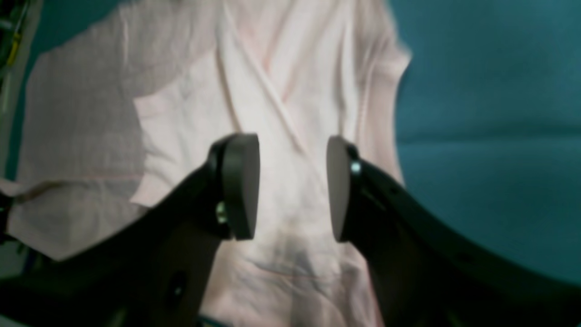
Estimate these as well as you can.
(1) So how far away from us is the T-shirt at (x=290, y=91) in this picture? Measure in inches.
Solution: That's 8.7 in.
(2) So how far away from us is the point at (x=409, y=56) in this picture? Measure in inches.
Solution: That's 7.1 in.
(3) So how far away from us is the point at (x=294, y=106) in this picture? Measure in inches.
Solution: That's 8.6 in.
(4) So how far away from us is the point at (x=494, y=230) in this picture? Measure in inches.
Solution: That's 5.7 in.
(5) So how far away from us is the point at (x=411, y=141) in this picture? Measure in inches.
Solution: That's 6.7 in.
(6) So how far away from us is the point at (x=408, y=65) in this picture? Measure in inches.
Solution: That's 7.0 in.
